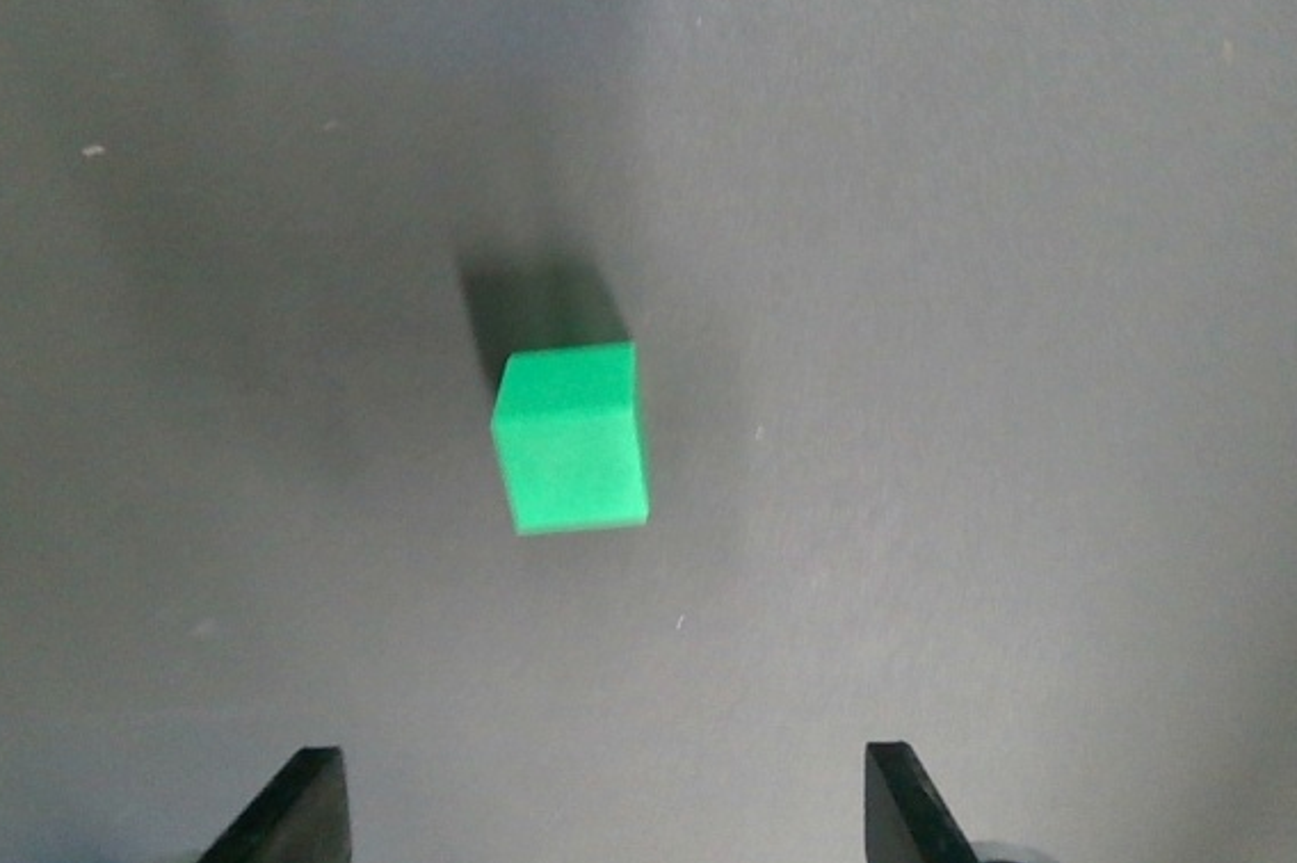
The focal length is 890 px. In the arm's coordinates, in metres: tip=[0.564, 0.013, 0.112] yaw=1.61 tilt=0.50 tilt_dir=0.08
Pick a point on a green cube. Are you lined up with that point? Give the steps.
Green cube: at (569, 412)
Where the gripper would land: (615, 530)
Error right in the picture ≈ -0.010 m
Error up in the picture ≈ 0.034 m
Picture right, in the arm's axes = (cos(yaw), sin(yaw)) = (cos(1.61), sin(1.61)) = (-0.039, 0.999)
Picture up, in the arm's axes = (-sin(yaw), cos(yaw)) = (-0.999, -0.039)
Move = error right × picture right + error up × picture up = -0.010 × (-0.039, 0.999) + 0.034 × (-0.999, -0.039) = (-0.034, -0.011) m
Goal = tip + move = (0.564, 0.013) + (-0.034, -0.011) = (0.530, 0.002) m
Distance to move = √((-0.034)² + (-0.011)²) = 0.036 m
Lined up (within 0.02 m)? 0.036 ≥ 0.02, so no
